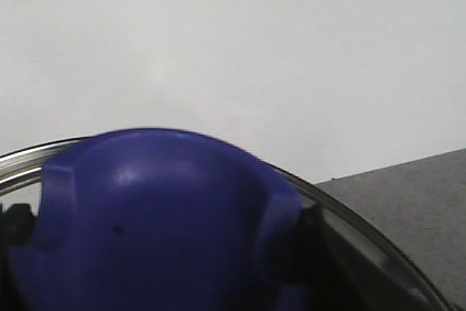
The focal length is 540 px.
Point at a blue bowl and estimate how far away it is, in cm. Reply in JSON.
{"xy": [153, 260], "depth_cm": 10.8}
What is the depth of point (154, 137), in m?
0.122
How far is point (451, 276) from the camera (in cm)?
48.1
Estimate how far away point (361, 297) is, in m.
0.091
